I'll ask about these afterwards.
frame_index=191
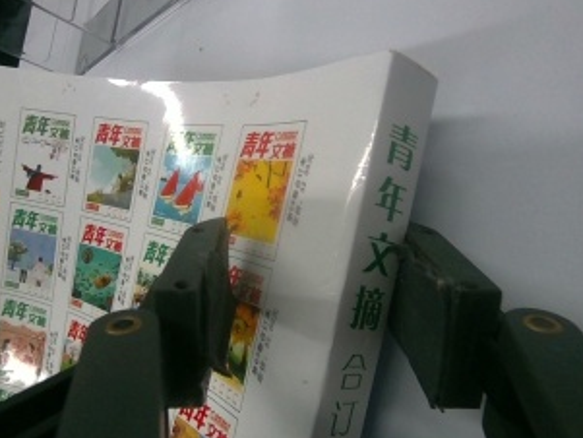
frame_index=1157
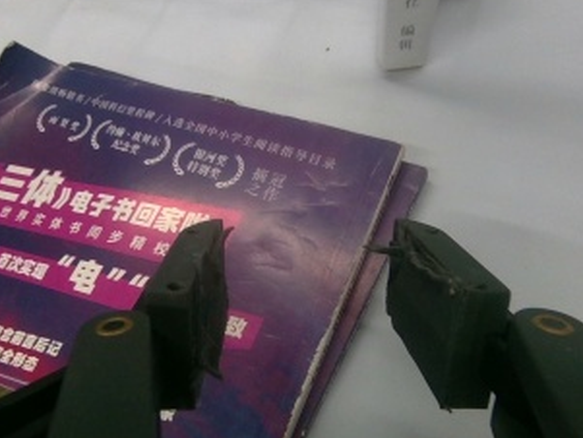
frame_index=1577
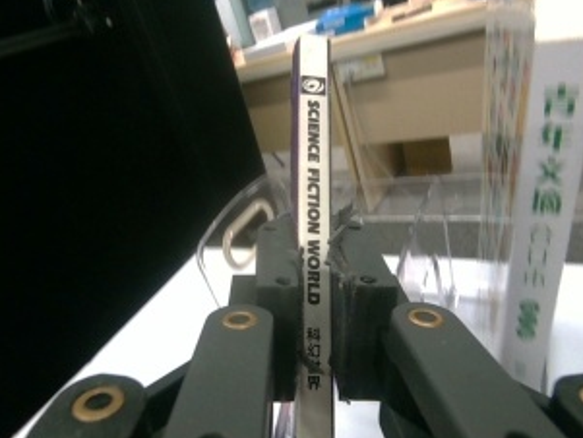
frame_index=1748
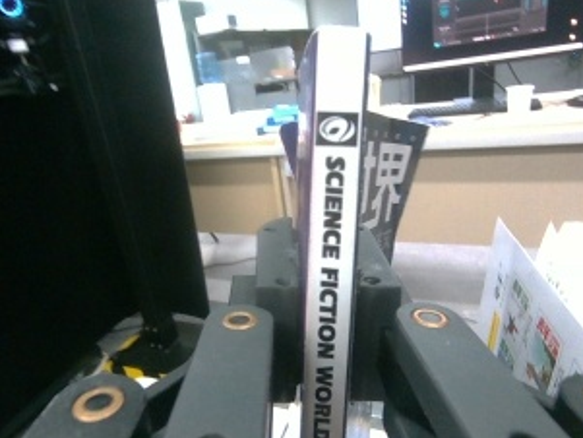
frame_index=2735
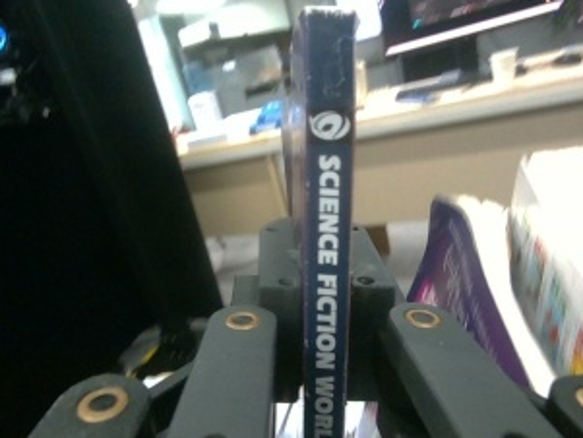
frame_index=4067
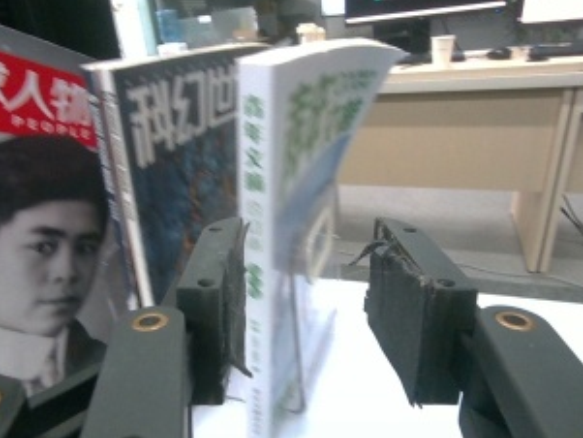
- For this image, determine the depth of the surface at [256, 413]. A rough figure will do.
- 26 cm
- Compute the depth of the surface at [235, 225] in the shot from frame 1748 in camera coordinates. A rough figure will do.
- 182 cm
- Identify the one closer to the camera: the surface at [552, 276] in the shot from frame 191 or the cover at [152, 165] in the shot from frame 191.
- the surface at [552, 276] in the shot from frame 191
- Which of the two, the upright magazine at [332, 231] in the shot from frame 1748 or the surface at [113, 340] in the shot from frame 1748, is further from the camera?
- the surface at [113, 340] in the shot from frame 1748
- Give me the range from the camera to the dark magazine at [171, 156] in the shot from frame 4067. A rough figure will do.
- 26 cm
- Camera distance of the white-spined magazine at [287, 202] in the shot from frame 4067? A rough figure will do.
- 23 cm
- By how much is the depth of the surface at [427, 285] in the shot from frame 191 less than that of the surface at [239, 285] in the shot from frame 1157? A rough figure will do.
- 6 cm
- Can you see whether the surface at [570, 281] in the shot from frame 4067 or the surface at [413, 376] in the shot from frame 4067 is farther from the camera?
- the surface at [570, 281] in the shot from frame 4067
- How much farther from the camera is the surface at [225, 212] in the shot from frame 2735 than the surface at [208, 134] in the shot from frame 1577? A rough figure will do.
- 32 cm
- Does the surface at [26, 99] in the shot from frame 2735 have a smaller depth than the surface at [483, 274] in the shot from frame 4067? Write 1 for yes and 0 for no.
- 1
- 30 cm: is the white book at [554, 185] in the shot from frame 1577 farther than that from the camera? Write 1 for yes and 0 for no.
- 0
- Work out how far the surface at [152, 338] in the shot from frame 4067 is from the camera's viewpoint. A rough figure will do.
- 6 cm
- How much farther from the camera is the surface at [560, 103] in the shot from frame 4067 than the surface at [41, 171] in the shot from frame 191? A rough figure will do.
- 117 cm
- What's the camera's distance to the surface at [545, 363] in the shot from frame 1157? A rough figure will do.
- 6 cm
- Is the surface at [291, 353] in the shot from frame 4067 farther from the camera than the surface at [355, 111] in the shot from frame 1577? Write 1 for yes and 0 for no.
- 0
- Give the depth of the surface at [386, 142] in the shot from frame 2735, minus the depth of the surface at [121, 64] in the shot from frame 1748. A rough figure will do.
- 23 cm
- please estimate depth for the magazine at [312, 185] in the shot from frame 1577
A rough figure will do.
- 10 cm
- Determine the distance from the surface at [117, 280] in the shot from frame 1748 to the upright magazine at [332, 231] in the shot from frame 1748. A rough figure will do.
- 164 cm
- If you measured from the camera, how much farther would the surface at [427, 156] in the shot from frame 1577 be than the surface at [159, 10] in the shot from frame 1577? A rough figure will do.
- 68 cm
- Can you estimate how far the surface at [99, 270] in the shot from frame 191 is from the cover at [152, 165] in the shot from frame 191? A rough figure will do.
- 4 cm
